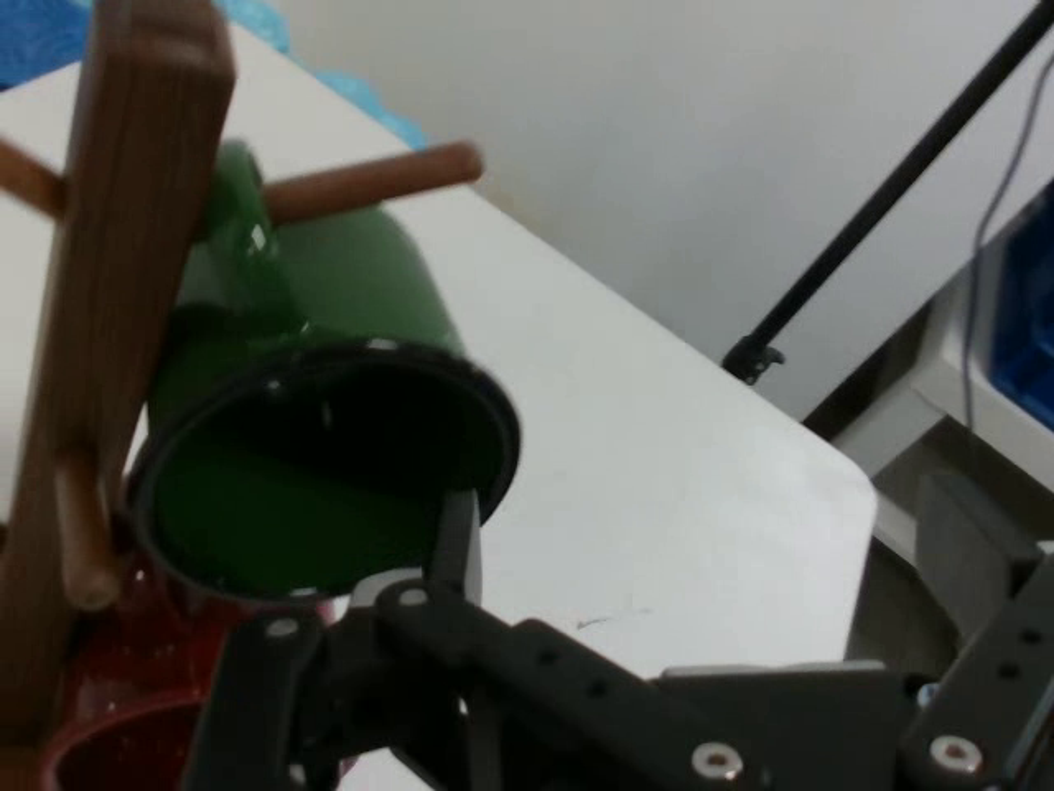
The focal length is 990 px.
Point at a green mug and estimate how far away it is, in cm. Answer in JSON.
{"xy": [320, 411], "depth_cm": 28.8}
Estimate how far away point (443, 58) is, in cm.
110.2
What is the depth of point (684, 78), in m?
1.032
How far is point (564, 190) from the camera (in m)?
1.161
